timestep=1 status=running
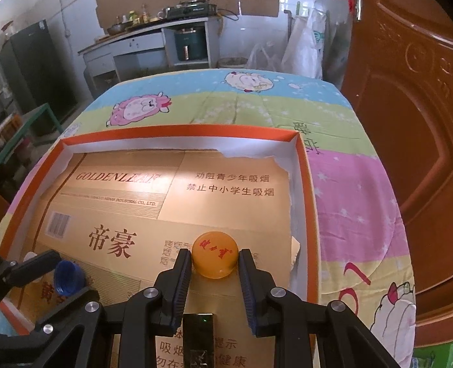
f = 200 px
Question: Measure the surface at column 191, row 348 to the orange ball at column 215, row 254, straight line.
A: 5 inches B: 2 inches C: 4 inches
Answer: B: 2 inches

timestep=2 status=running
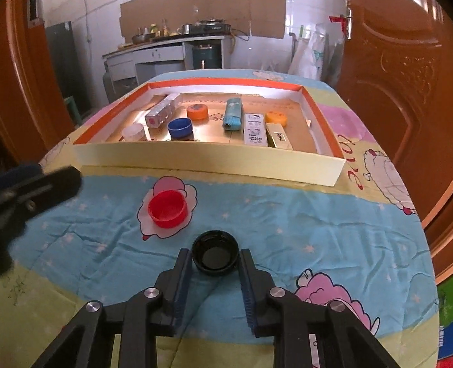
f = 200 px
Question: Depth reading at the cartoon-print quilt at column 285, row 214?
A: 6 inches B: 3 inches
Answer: A: 6 inches

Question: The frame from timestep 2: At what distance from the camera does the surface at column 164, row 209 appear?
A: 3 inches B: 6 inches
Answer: B: 6 inches

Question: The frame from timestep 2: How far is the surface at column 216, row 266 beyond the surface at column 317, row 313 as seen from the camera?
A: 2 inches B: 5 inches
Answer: A: 2 inches

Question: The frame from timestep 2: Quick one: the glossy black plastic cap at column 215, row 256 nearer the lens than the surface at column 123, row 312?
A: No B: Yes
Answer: A: No

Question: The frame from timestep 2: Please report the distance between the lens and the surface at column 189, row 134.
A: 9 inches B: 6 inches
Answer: A: 9 inches

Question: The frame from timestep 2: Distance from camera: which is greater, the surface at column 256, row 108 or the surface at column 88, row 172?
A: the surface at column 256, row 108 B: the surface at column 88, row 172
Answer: A: the surface at column 256, row 108

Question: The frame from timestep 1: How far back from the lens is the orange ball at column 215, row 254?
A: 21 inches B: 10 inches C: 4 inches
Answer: C: 4 inches

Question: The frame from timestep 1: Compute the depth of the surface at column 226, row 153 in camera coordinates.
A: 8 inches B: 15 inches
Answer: A: 8 inches

